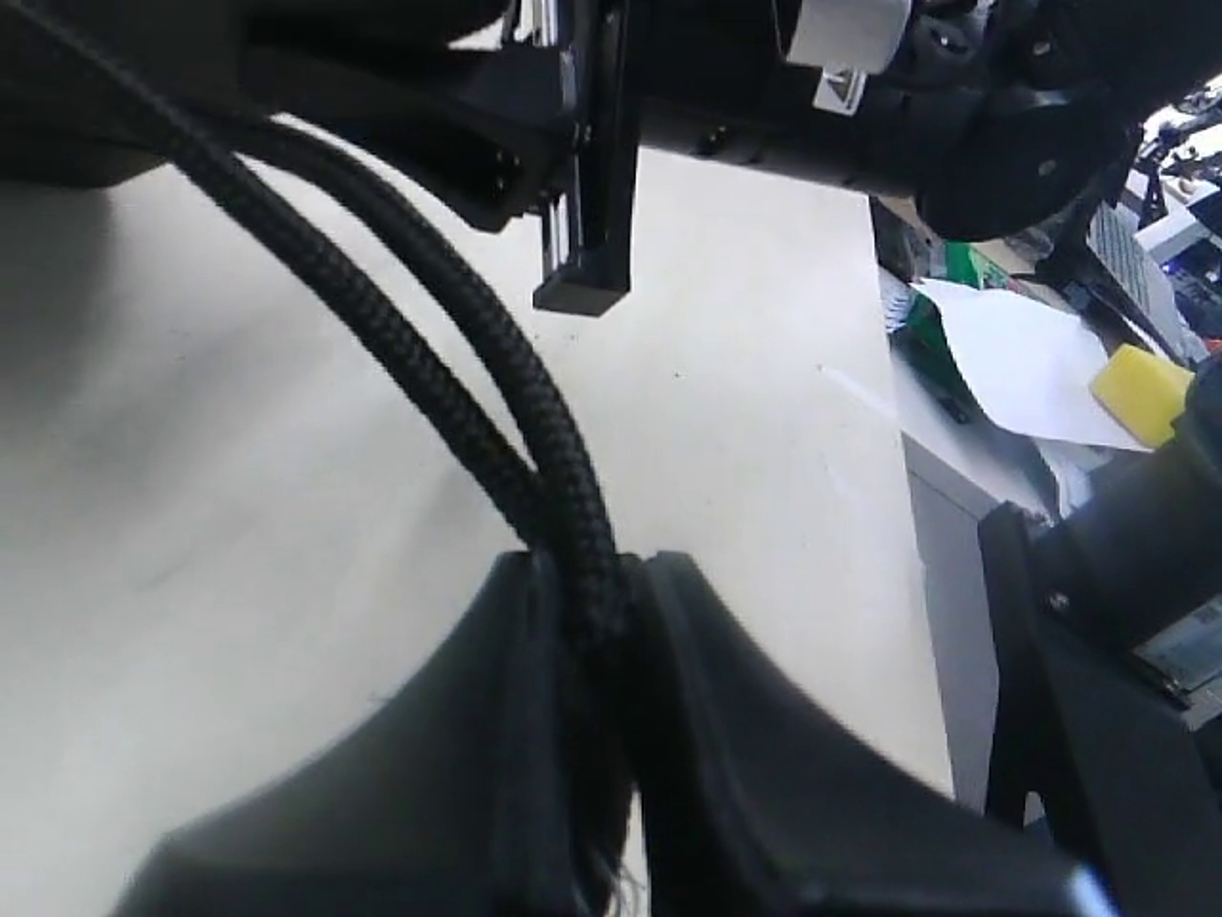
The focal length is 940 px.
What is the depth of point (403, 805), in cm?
6.3
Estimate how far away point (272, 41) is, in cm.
21.0
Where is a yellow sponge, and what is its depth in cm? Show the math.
Position in the image: (1137, 392)
Opposite edges: (1123, 426), (1160, 357)
Size in pixels = √((1160 − 1123)² + (426 − 357)²) = 78 px
True size ≈ 8.3 cm
Depth = focal length × true size ÷ size in pixels = 940 × 8.3 ÷ 78 = 100.0 cm
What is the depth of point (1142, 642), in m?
0.444
